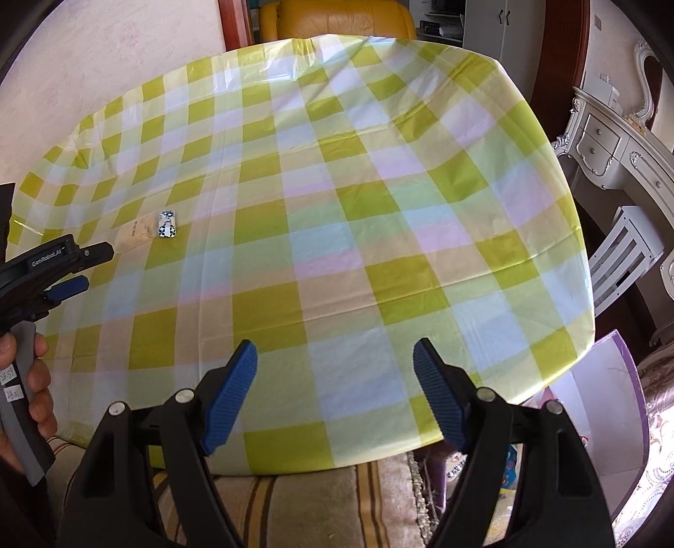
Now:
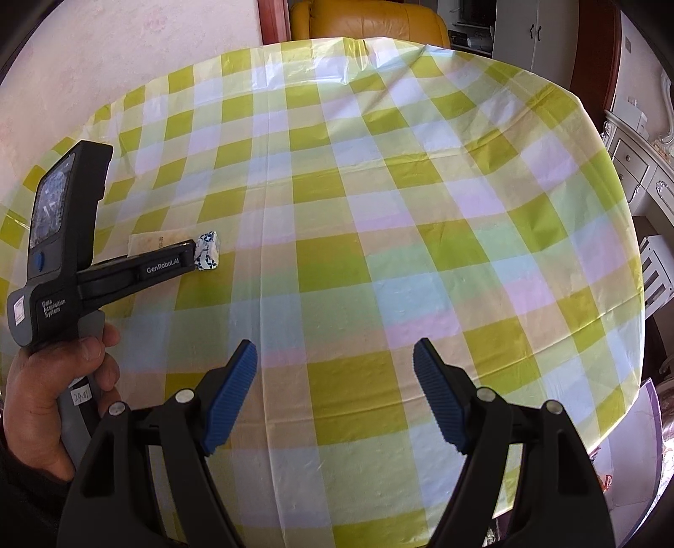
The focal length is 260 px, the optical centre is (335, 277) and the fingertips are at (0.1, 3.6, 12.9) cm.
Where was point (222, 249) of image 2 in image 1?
[180, 222]
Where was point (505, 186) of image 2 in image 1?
[427, 150]
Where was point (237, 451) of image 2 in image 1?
[177, 367]
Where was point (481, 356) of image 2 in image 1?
[381, 286]
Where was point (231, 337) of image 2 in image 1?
[183, 282]
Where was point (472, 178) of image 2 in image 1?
[396, 146]
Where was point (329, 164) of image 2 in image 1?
[272, 149]
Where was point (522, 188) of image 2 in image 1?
[443, 149]
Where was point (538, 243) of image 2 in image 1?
[457, 194]
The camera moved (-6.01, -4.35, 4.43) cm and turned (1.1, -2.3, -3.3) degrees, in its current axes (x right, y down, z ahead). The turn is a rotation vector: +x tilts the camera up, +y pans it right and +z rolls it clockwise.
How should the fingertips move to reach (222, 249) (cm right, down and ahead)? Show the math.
Match in image 1: (180, 222)
Lens distortion: too large to triangulate
Depth ≈ 23.1 cm
Right of the camera ≈ -10.8 cm
Down from the camera ≈ -2.7 cm
From the fingertips = (right, down, depth) - fingertips = (-10.8, -2.7, 23.1) - (0.1, 3.6, 12.9) = (-10.9, -6.3, 10.2) cm
Would the fingertips close on that exact spot? no
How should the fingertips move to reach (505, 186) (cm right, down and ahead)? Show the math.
Match in image 1: (427, 150)
Lens distortion: too large to triangulate
Depth ≈ 24.0 cm
Right of the camera ≈ 19.6 cm
Down from the camera ≈ -10.5 cm
From the fingertips = (right, down, depth) - fingertips = (19.6, -10.5, 24.0) - (0.1, 3.6, 12.9) = (19.5, -14.1, 11.1) cm
Would the fingertips close on that exact spot? no
